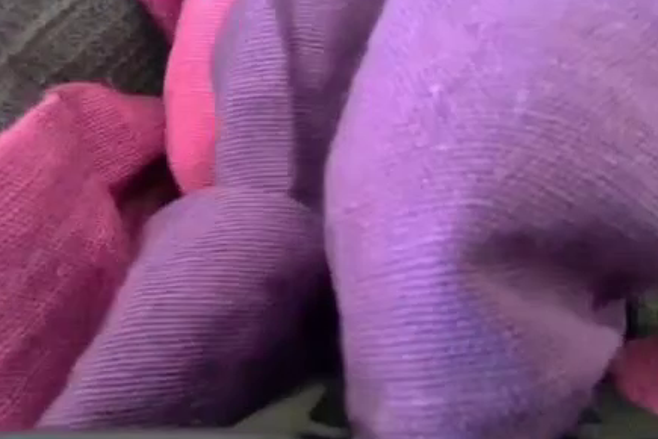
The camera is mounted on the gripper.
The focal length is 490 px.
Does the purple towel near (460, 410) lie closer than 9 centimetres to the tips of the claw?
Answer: yes
